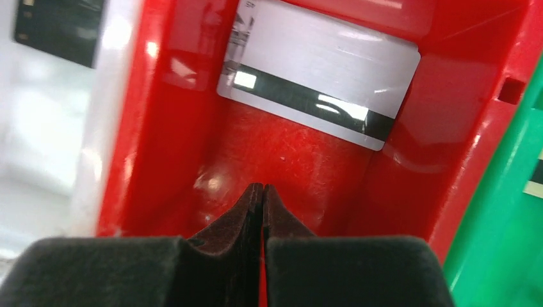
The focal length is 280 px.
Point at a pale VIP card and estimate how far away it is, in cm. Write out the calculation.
Location: (317, 70)
Edge pixels: (230, 40), (402, 99)
Apparent size = √((402 - 230)² + (99 - 40)²) = 182 px
Actual size ≈ 9.5 cm
Distance = focal length × actual size / apparent size = 280 × 9.5 / 182 = 14.6 cm
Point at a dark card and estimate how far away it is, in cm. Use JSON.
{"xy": [57, 23], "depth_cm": 15.8}
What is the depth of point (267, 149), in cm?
16.4
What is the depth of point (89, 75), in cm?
16.7
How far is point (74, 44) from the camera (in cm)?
16.0
